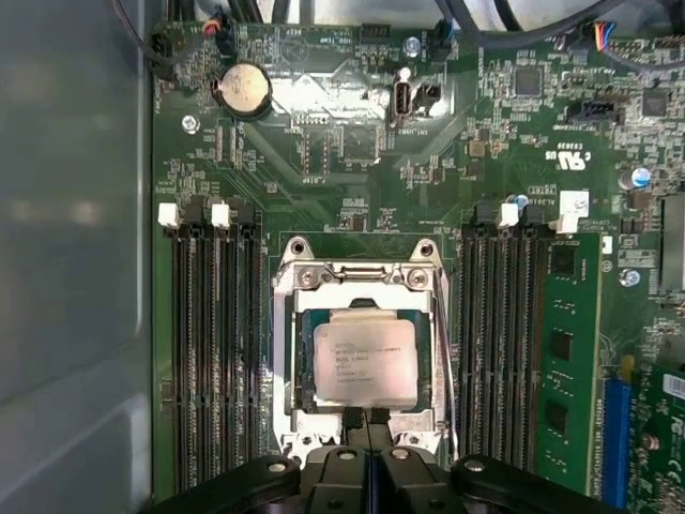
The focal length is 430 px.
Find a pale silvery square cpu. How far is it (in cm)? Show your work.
Location: (366, 361)
Edge pixels: (314, 363), (416, 363)
Apparent size = 416 − 314 = 102 px
True size ≈ 4.3 cm
Depth = focal length × true size ÷ apparent size = 430 × 4.3 ÷ 102 = 18.1 cm
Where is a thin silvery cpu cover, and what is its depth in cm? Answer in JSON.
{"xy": [362, 288], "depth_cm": 17.9}
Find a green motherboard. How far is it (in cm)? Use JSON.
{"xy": [353, 161], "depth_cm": 18.4}
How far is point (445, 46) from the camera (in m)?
0.172
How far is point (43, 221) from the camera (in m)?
0.116
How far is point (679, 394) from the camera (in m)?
0.155
